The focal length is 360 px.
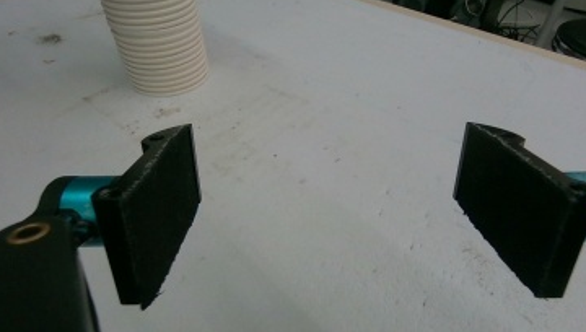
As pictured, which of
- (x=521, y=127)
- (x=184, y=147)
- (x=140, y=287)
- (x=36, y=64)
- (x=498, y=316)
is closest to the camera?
(x=140, y=287)

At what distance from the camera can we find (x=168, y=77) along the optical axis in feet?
0.987

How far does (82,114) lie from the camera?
0.950ft

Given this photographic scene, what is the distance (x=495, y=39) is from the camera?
398 millimetres

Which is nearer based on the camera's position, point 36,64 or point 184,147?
point 184,147

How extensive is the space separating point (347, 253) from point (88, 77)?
29.1 cm

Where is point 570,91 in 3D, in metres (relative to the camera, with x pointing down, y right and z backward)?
(-0.069, 0.257, -0.320)

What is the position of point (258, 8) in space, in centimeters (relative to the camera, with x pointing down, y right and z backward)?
(-20.4, -4.5, -45.8)

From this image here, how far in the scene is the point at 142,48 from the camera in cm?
28.2

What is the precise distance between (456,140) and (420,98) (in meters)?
0.059

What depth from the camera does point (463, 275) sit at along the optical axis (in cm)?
18.8

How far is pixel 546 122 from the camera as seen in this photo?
0.940ft

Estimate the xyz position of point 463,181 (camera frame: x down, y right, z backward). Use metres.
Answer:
(0.005, 0.052, -0.107)

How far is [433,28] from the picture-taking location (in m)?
0.417

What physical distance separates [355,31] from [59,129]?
314 millimetres

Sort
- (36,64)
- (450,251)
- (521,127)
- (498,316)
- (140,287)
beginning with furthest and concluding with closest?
(36,64)
(521,127)
(450,251)
(498,316)
(140,287)

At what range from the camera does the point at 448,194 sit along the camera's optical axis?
230 mm

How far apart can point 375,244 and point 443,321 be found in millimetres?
51

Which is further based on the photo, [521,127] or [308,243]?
[521,127]

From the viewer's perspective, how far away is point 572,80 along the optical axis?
1.096 ft

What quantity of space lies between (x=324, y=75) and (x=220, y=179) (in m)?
0.159

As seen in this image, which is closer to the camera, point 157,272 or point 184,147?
point 157,272

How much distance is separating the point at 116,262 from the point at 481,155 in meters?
0.094
